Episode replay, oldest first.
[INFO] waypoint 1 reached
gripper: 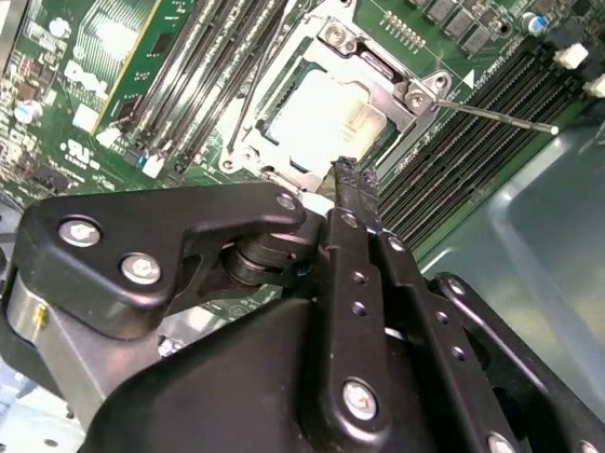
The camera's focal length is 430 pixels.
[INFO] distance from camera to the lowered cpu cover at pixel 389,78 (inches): 7
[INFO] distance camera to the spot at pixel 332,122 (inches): 8
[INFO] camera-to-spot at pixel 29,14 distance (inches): 7
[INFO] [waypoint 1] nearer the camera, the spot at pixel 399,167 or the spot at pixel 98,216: spot at pixel 98,216
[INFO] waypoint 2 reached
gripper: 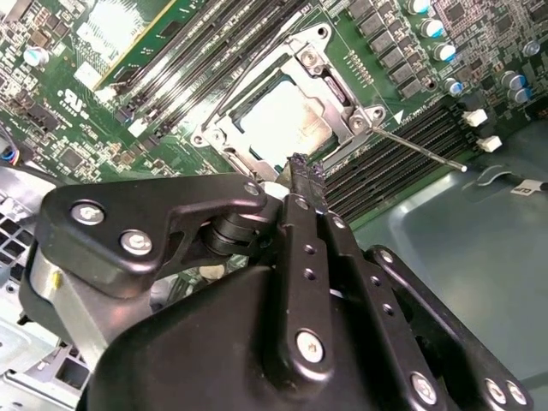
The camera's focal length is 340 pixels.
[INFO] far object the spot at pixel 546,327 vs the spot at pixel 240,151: spot at pixel 240,151
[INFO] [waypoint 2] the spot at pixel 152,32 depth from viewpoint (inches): 6
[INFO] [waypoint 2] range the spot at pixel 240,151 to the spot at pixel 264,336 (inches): 6
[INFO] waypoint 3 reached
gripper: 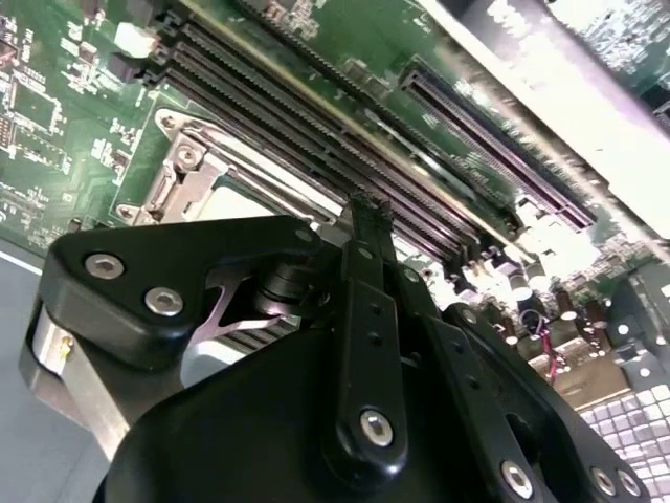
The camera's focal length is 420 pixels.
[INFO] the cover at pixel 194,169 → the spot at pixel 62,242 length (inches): 4
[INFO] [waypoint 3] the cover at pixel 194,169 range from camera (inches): 6
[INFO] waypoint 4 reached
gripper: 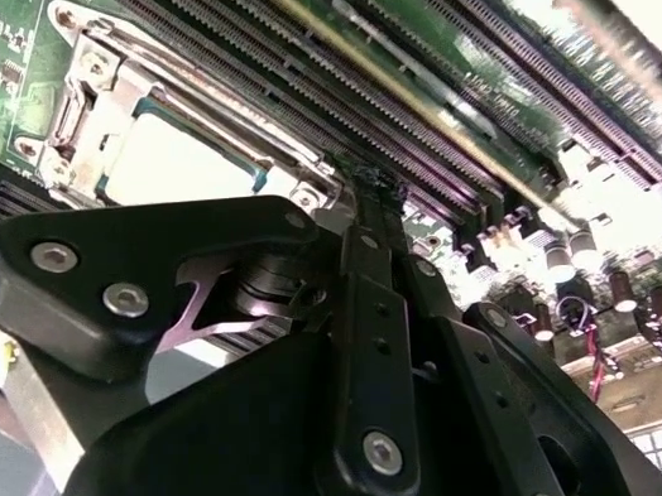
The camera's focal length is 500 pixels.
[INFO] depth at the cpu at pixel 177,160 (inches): 6
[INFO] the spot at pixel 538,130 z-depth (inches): 5
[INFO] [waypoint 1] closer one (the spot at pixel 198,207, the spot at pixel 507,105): spot at pixel 198,207
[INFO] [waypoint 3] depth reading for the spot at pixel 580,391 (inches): 7
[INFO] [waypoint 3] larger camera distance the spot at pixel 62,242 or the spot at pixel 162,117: spot at pixel 162,117
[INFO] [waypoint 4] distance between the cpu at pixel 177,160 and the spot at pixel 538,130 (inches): 4
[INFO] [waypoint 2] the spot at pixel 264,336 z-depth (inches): 3
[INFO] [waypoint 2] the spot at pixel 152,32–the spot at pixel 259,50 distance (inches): 2
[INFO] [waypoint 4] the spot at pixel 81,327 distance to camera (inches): 3
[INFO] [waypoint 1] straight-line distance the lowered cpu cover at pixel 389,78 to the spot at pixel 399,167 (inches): 2
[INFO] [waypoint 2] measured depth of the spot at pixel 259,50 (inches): 7
